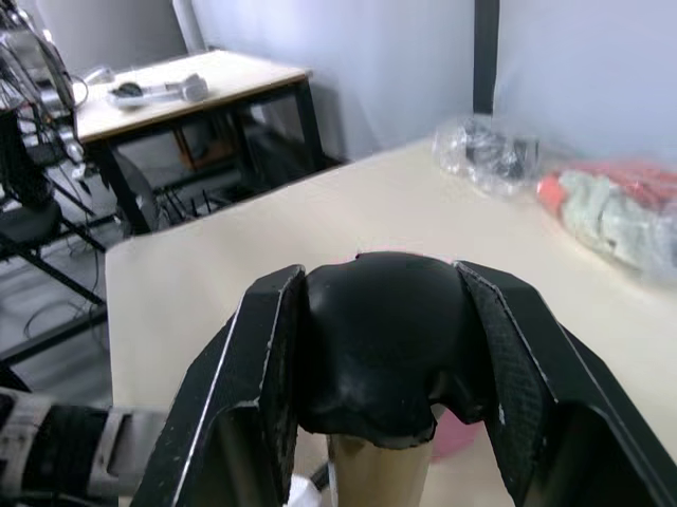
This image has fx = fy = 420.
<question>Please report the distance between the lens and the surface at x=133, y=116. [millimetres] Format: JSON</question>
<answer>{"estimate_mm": 1359}</answer>
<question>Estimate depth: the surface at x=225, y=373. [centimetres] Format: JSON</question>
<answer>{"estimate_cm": 6.1}</answer>
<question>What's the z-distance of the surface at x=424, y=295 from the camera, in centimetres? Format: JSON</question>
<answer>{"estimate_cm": 8.2}</answer>
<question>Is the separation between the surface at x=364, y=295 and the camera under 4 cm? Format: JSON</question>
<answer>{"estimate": false}</answer>
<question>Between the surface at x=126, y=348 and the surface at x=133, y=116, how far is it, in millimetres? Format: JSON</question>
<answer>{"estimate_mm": 1077}</answer>
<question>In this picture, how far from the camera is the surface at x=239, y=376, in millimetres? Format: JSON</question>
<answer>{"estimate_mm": 60}</answer>
